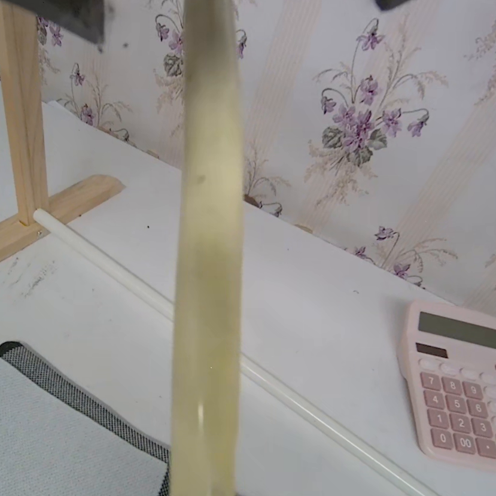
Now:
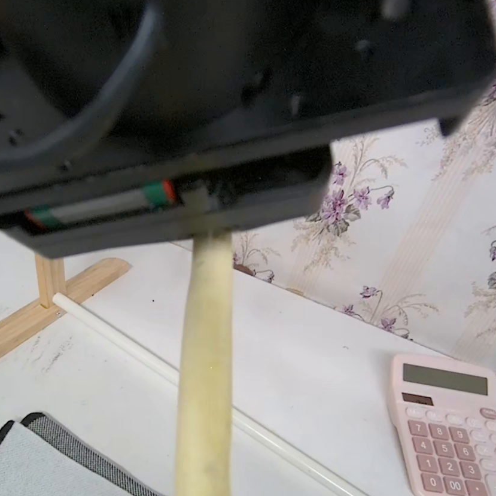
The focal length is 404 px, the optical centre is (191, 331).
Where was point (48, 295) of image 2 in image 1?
[28, 211]
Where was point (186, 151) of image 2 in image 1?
moved
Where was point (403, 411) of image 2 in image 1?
[416, 362]
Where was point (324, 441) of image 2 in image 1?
[329, 390]
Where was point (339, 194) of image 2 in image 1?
[366, 116]
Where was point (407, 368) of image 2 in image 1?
[424, 316]
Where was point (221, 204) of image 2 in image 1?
moved
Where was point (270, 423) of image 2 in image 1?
[272, 368]
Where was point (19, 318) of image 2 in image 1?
out of view
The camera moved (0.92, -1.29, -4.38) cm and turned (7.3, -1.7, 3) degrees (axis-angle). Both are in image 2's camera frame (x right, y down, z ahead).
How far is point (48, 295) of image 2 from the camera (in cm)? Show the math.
In image 1: (28, 211)
Lens distortion: small, but non-square pixels can throw off triangulation
Estimated depth ~ 44.7 cm
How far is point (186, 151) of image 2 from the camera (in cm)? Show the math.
In image 1: it moved, so can't triangulate
Estimated depth ~ 7.0 cm
